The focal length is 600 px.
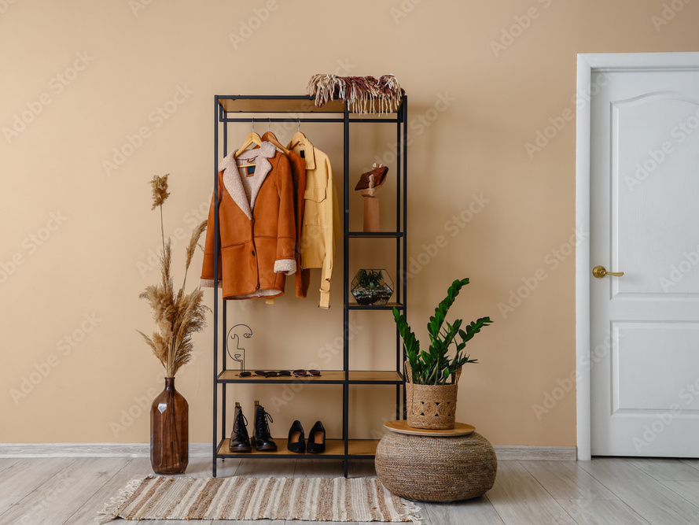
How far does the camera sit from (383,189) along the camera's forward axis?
3046mm

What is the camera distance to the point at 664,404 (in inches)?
118

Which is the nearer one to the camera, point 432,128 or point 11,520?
point 11,520

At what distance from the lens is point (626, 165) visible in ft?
9.98

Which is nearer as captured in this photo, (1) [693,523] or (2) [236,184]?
(1) [693,523]

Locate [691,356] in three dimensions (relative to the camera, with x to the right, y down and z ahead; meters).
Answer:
(1.73, 0.48, 2.99)

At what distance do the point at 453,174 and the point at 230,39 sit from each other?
52.5 inches

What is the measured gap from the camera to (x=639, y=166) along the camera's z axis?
304 cm

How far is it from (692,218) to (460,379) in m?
1.44

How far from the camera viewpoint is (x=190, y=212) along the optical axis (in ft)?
10.0

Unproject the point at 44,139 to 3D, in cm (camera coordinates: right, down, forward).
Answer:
(-156, -63, 306)

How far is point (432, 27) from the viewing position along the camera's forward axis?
3.05 meters

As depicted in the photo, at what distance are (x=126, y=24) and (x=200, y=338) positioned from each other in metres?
1.66

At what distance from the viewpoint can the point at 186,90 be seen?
10.1ft

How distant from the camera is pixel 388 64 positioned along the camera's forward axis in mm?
3047

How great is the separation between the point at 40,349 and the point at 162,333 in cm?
73

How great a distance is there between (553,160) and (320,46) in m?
1.33

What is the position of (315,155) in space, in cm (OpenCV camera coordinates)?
(-16, -50, 278)

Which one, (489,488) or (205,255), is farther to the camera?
(205,255)

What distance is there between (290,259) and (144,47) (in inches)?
55.6

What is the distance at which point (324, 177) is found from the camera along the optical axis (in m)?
2.77
